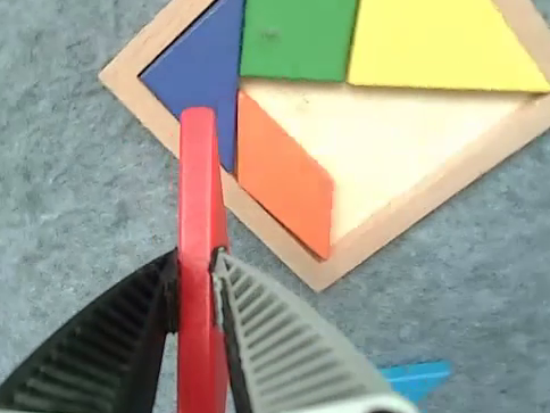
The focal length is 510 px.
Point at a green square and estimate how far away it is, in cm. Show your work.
Location: (301, 8)
Opposite edges: (245, 19), (352, 27)
Size in the image = sqrt((352 - 245)^2 + (27 - 19)^2) = 107 px
Actual size: about 3.5 cm
Depth = focal length * actual size / size in the image = 510 * 3.5 / 107 = 16.7 cm
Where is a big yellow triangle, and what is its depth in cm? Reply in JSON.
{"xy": [432, 31], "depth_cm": 16.6}
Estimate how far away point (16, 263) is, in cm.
21.7
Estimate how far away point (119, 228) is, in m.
0.208
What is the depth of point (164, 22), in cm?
16.8
